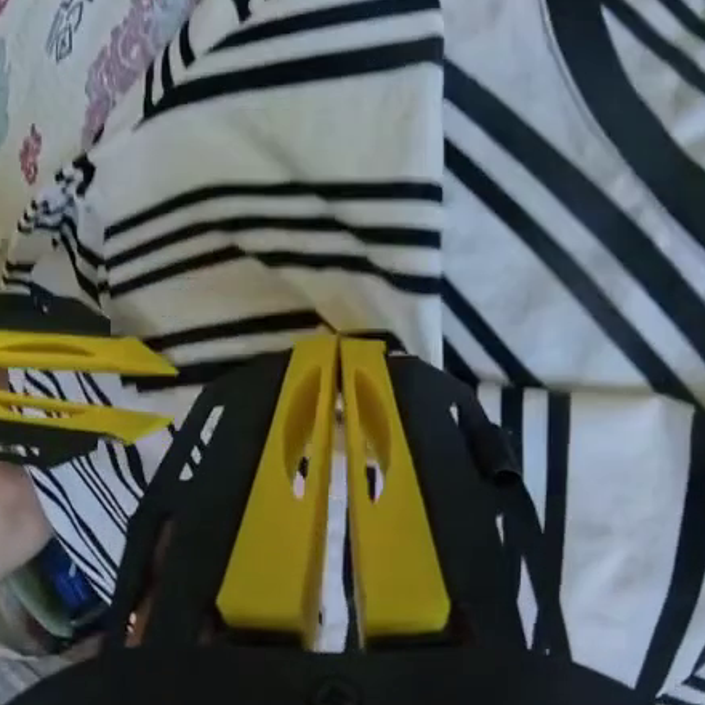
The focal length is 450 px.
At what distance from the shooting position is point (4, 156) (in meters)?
0.268

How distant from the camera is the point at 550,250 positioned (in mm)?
117

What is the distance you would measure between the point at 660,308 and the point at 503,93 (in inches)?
2.91

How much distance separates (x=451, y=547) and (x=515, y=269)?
3.28 inches

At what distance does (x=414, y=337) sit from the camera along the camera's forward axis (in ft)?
0.441

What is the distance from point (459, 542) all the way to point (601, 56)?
0.409ft

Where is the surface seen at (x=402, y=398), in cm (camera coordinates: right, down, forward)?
(1.1, 1.0, 9.7)

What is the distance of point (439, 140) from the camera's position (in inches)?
4.68

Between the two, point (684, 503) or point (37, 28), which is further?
point (37, 28)

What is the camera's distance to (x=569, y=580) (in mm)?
132

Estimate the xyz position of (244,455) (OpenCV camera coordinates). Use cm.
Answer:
(-2.1, 2.0, 8.3)

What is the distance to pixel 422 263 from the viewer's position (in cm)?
12.9

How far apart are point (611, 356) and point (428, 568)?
8.4 centimetres

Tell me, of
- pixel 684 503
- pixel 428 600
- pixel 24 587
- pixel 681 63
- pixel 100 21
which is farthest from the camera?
pixel 24 587

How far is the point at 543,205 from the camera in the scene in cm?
11.5

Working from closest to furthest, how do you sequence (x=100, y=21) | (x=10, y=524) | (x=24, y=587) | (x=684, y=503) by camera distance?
(x=684, y=503) → (x=100, y=21) → (x=10, y=524) → (x=24, y=587)

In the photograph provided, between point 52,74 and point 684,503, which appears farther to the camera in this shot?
point 52,74

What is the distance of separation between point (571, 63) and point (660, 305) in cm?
7.0

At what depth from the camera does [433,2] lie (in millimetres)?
112

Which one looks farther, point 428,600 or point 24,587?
point 24,587

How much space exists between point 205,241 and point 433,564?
0.145 meters

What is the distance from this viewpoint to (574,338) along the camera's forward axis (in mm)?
118

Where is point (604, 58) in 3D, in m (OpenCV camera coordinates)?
(0.069, -0.079, 0.096)
